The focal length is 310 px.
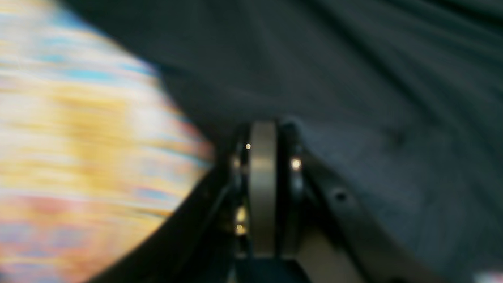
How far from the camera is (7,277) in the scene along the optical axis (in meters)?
0.196

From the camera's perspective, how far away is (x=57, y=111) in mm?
244

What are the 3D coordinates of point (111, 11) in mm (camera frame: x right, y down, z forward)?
(-118, -109, 280)

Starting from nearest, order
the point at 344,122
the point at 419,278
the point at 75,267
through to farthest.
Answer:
the point at 419,278 → the point at 75,267 → the point at 344,122

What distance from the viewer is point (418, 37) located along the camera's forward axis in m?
0.287

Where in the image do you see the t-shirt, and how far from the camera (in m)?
[361,47], 0.278 m

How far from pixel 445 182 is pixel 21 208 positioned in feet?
0.994

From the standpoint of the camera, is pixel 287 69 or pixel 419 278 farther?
pixel 287 69

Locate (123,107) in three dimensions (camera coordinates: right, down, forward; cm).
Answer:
(-9.7, -2.5, 24.7)

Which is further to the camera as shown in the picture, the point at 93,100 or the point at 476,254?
the point at 93,100

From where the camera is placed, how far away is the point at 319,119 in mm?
245

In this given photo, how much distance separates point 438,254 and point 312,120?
13.2 centimetres

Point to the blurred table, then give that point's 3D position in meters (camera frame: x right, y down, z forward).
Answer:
(49, 131), at (-0.147, -0.006, 0.237)

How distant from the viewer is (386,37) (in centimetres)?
28.5

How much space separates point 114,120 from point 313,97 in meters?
0.156

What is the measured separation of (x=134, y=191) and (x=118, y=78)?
94 millimetres

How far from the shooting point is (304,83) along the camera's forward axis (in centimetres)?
26.2

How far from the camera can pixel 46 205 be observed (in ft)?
0.709

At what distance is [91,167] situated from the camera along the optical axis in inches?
8.98
